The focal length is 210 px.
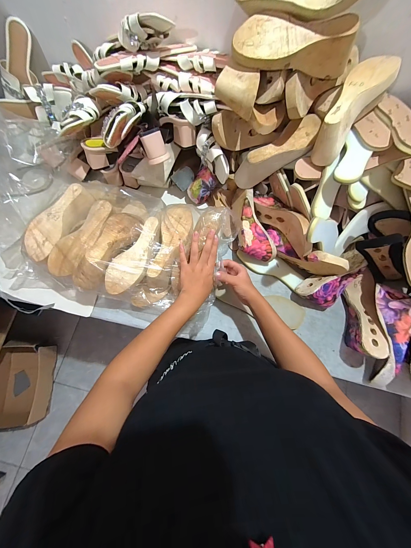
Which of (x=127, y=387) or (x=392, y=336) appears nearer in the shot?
(x=127, y=387)

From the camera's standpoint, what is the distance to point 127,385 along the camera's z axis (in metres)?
0.33

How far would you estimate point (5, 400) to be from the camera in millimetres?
1178

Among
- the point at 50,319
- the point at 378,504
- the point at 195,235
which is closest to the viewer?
the point at 378,504

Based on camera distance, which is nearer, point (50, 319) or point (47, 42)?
point (47, 42)

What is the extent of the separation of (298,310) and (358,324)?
0.14 meters

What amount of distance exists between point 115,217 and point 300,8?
0.52m

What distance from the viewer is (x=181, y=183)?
0.62 meters

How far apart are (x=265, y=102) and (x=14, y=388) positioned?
1710 millimetres

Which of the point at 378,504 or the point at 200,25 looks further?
the point at 200,25

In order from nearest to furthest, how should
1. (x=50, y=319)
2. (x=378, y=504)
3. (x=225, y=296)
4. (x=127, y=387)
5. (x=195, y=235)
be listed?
(x=378, y=504), (x=127, y=387), (x=195, y=235), (x=225, y=296), (x=50, y=319)

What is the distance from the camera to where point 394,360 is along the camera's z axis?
1.543 ft

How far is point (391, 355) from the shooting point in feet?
1.56

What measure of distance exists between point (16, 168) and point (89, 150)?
0.740 feet

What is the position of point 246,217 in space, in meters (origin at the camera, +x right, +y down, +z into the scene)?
(0.110, -0.153, 0.574)

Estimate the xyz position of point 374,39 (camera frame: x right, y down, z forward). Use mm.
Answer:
(367, -509, 464)

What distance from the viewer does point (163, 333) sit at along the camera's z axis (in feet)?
1.31

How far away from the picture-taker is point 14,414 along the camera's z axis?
1.20m

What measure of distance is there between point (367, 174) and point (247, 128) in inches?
11.62

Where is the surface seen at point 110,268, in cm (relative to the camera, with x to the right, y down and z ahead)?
(-20.7, -1.2, 46.8)

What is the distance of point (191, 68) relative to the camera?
1.653 feet

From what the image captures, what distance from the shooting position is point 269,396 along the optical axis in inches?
9.49

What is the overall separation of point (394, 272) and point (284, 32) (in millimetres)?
563
